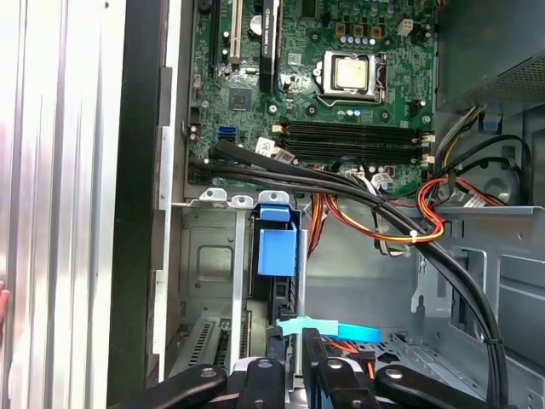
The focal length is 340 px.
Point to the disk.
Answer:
[277, 247]

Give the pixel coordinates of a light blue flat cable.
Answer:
[328,329]

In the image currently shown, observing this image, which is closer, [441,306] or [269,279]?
[269,279]

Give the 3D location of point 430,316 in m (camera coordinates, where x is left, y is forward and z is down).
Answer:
(-0.141, 0.300, 0.097)

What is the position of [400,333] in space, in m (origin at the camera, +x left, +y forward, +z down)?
(-0.135, 0.355, 0.132)

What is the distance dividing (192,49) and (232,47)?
0.04m

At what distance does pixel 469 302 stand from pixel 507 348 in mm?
43

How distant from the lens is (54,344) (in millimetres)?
340

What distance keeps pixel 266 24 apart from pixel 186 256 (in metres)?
0.22

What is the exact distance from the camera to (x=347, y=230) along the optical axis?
1.166ft

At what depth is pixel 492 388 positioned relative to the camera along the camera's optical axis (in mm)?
219

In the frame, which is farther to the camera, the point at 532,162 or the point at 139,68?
the point at 532,162

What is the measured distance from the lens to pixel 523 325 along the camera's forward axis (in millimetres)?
220

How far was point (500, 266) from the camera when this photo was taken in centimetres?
24.2

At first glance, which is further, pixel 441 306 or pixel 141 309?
pixel 441 306

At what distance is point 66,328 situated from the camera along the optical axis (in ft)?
1.12

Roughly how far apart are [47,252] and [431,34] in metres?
0.45

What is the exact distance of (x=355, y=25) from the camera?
336 millimetres

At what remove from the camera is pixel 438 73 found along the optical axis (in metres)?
0.35
